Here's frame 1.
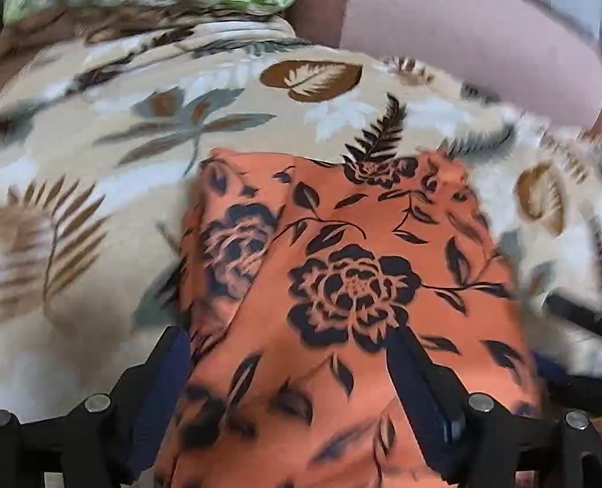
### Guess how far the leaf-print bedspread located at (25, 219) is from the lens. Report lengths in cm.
26.7

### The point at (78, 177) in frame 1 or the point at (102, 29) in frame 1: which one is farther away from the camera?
point at (102, 29) in frame 1

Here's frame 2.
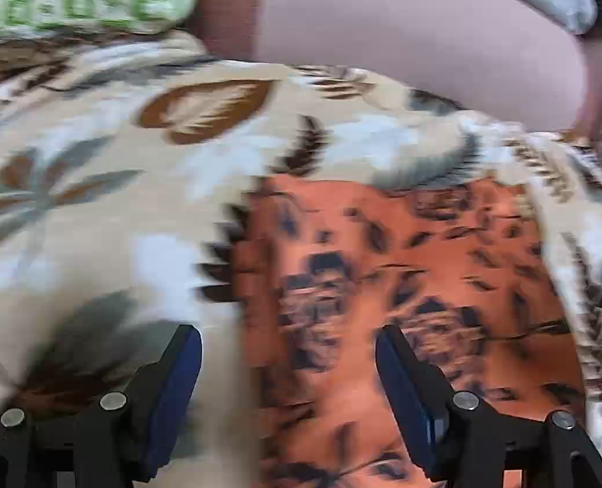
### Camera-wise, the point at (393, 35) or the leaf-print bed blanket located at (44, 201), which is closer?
leaf-print bed blanket located at (44, 201)

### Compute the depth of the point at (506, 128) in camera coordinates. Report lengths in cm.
51.3

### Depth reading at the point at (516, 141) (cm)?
49.0

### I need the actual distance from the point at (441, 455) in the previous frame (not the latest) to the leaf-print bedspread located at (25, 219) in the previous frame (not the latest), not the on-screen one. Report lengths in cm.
36.3

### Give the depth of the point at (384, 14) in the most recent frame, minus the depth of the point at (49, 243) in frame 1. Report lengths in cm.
17.8

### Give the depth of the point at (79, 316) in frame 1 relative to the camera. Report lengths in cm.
22.7

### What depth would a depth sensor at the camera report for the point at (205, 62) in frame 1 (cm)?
44.1

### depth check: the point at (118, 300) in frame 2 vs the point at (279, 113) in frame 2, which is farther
point at (279, 113) in frame 2

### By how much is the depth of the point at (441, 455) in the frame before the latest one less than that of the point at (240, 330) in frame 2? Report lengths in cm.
17.7

